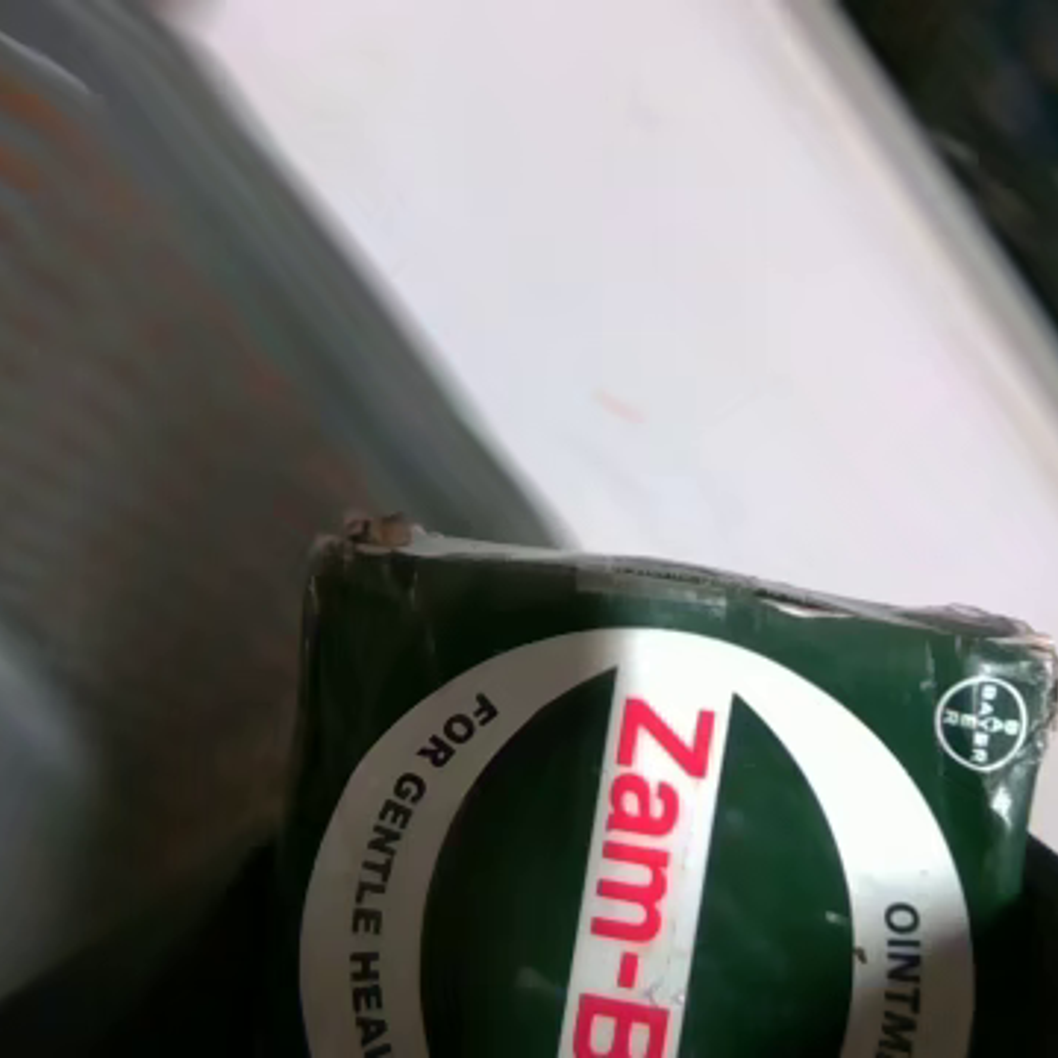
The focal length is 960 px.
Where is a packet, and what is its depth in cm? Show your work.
Position in the image: (665, 780)
Opposite edges: (292, 783), (1023, 847)
Size in pixels = sqrt((1023 - 292)^2 + (847 - 783)^2) = 734 px
Actual size ≈ 5.6 cm
Depth = focal length * actual size / size in pixels = 960 * 5.6 / 734 = 7.3 cm
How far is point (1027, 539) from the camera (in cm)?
48.9
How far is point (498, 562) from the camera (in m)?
0.07
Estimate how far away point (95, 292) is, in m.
0.32
